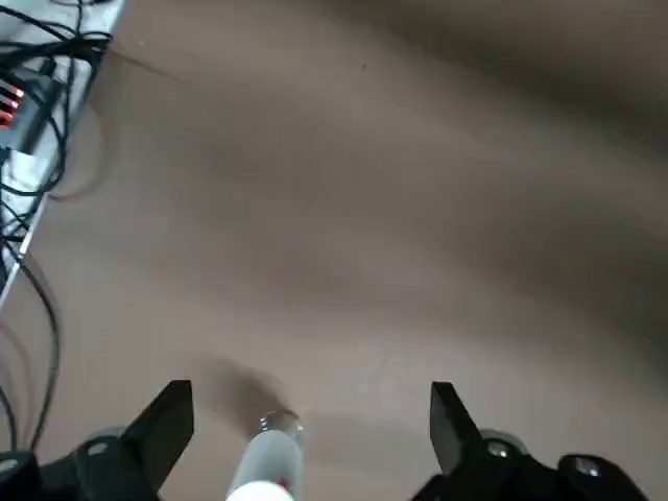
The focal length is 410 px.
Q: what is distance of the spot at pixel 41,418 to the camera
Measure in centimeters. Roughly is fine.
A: 47
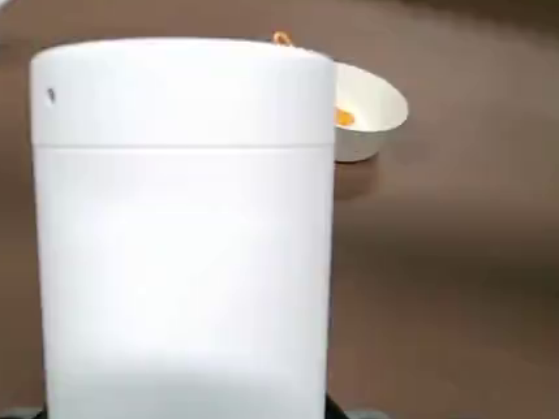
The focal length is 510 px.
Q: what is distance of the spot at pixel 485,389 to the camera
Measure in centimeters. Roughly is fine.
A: 33
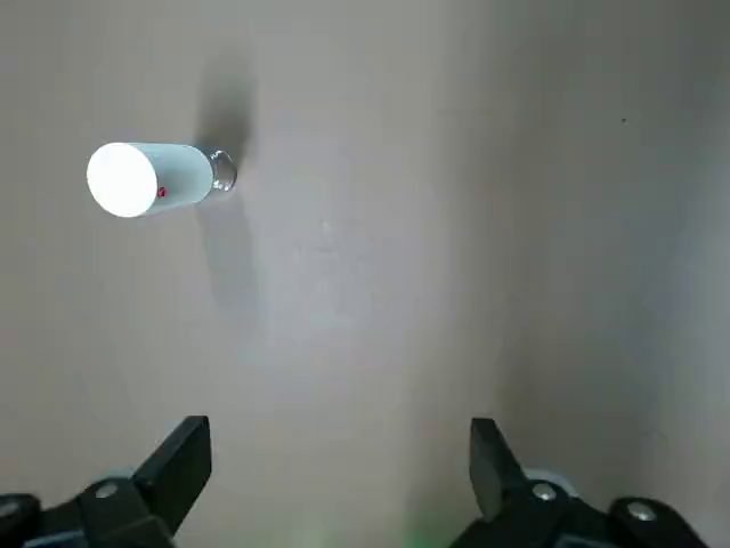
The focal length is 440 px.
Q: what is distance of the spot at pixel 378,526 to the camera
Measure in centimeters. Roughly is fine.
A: 64
